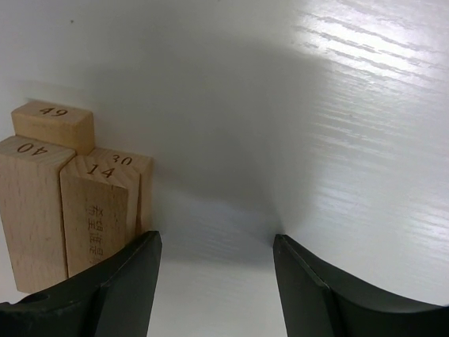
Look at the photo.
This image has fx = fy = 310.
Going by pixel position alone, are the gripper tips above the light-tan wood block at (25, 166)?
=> No
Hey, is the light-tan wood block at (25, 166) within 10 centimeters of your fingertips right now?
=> Yes
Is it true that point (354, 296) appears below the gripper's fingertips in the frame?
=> Yes
